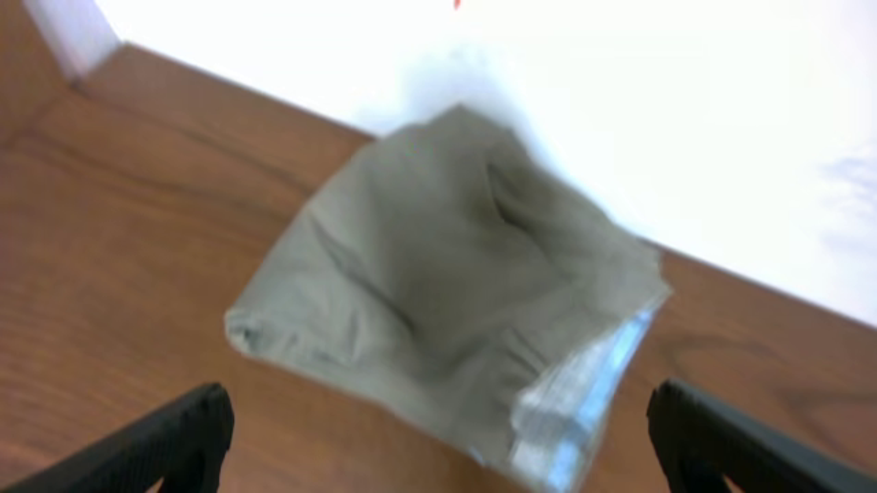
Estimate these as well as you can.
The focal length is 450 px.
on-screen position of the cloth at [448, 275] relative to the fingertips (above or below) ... above
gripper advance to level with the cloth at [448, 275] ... 23.2 cm
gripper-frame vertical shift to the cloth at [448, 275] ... down 10.1 cm
